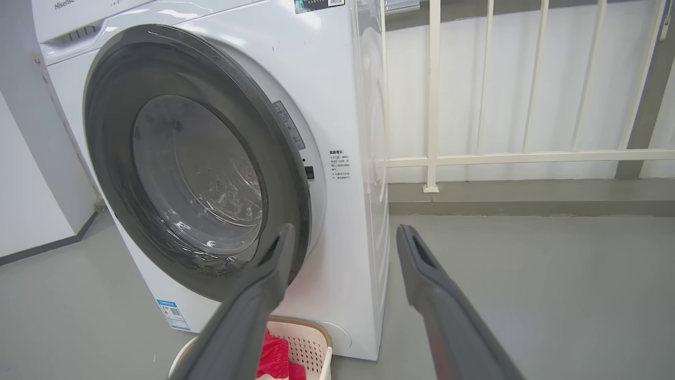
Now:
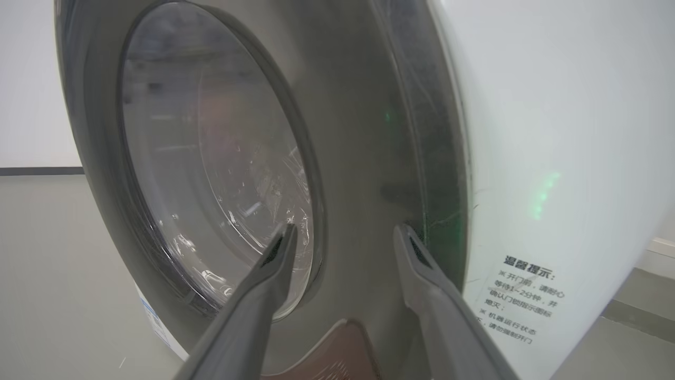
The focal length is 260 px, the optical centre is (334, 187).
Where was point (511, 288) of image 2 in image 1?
[335, 161]
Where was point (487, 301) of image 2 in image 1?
[332, 169]
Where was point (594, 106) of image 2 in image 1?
[327, 101]
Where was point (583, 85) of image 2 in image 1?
[322, 97]
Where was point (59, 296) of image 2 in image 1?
[73, 352]
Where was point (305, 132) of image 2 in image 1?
[252, 132]
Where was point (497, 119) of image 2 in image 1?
[308, 111]
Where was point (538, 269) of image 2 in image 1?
[338, 151]
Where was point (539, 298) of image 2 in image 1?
[343, 161]
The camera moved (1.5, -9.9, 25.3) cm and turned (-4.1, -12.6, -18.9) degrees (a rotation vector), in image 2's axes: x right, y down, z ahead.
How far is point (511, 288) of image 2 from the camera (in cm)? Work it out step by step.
In image 1: (335, 161)
Lens distortion: small
With the camera's turn undone = (335, 161) rotated by (4.1, 12.6, 18.9) degrees = (404, 153)
Parallax in y = 153 - 288 = -135 px
Pixels from centre = 153 - 187 = -34 px
Depth = (focal length · move down - pixels from centre · move ahead) / parallax = (260 · (-9.9) - (-34) · 25.3) / (-135) = (-2574 - (-860.2)) / (-135) = -1713.8 / (-135) = 12.7 cm
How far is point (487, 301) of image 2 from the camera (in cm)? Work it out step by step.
In image 1: (332, 169)
Lens distortion: small
With the camera's turn undone = (332, 169) rotated by (4.1, 12.6, 18.9) degrees = (399, 160)
Parallax in y = 160 - 301 = -141 px
Pixels from centre = 160 - 187 = -27 px
Depth = (focal length · move down - pixels from centre · move ahead) / parallax = (260 · (-9.9) - (-27) · 25.3) / (-141) = (-2574 - (-683.1)) / (-141) = -1890.9 / (-141) = 13.4 cm
